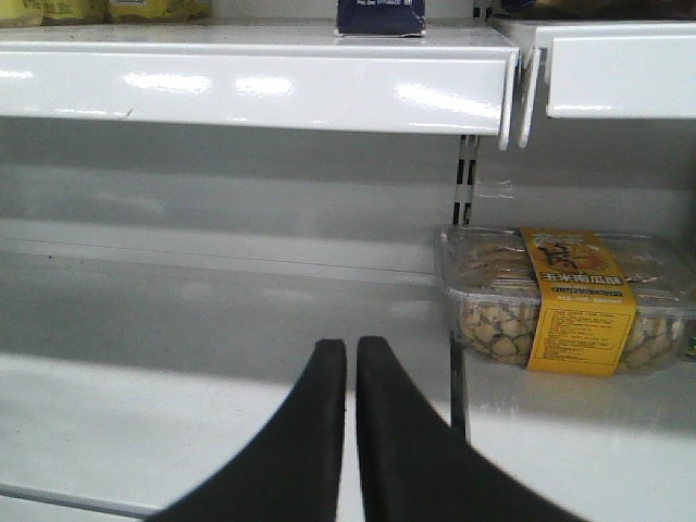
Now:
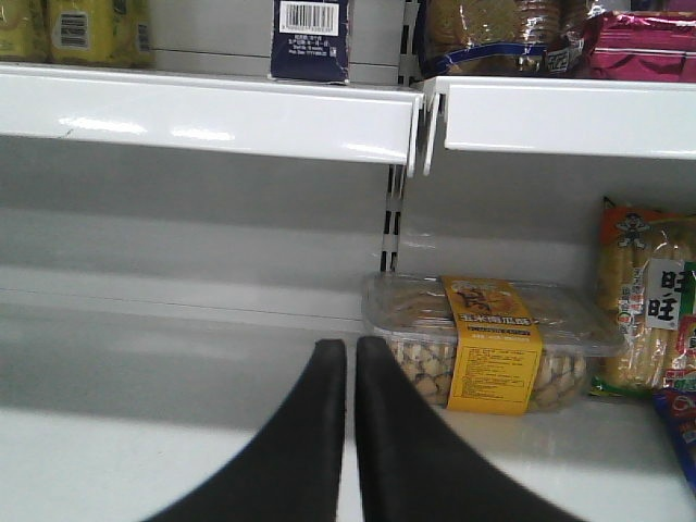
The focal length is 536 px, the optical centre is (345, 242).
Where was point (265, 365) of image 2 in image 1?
[337, 321]
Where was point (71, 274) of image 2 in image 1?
[146, 231]
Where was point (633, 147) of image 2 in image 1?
out of view
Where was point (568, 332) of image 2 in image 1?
[665, 291]
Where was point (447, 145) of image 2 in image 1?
[550, 112]
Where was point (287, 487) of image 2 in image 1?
on the gripper
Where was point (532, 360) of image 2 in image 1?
[623, 323]
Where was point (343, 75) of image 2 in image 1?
[419, 26]
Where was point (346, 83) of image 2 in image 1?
[423, 34]
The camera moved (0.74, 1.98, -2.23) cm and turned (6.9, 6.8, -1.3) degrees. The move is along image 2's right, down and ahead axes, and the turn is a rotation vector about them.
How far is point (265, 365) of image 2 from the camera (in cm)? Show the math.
Same point in image 1: (337, 321)
Lens distortion: small
Without the rotation = (337, 321) rotated by (-6.9, -6.8, 1.3) degrees = (269, 389)
Disparity in y = 389 - 365 = 24 px
Pixels from centre = 389 - 242 = 147 px
Depth = (focal length × move down - pixels from centre × move ahead) / disparity = (536 × 1.98 - 147 × (-2.23)) / 24 = (1061.28 - (-327.81)) / 24 = 1389.09 / 24 = 57.9 cm
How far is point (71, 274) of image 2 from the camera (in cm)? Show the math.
Same point in image 1: (146, 231)
Lens distortion: small
Without the rotation = (146, 231) rotated by (-6.9, -6.8, 1.3) degrees = (68, 291)
Disparity in y = 291 - 274 = 17 px
Pixels from centre = 291 - 242 = 49 px
Depth = (focal length × move down - pixels from centre × move ahead) / disparity = (536 × 1.98 - 49 × (-2.23)) / 17 = (1061.28 - (-109.27)) / 17 = 1170.55 / 17 = 68.9 cm
